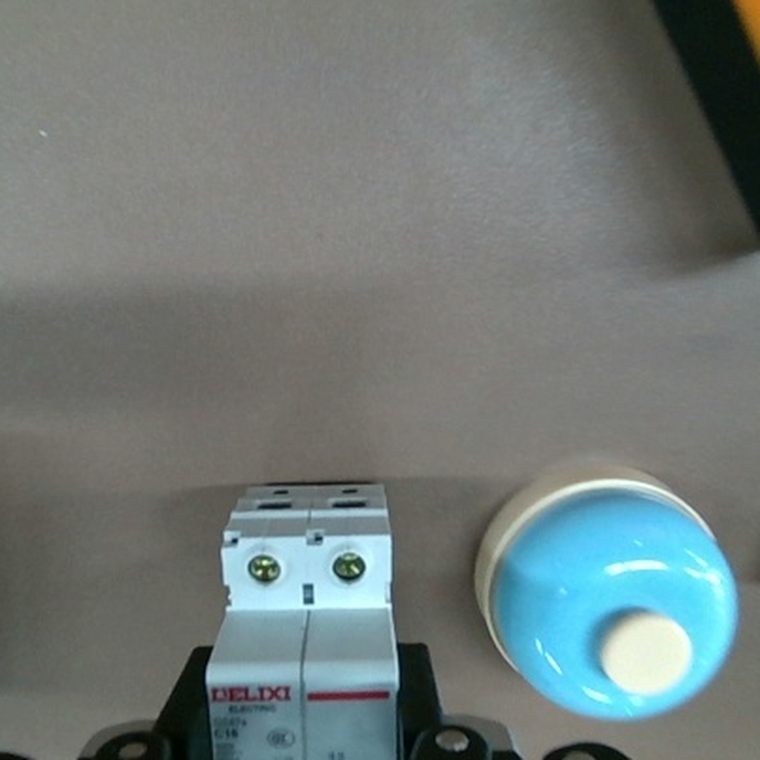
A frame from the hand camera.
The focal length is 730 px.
Operator: Taking the circuit breaker as reference, does the round blue button lie to the right or left of it in the picture?
Robot: right
Operator: Does the round blue button come in narrower than 4 centimeters? Yes or no?
Robot: no
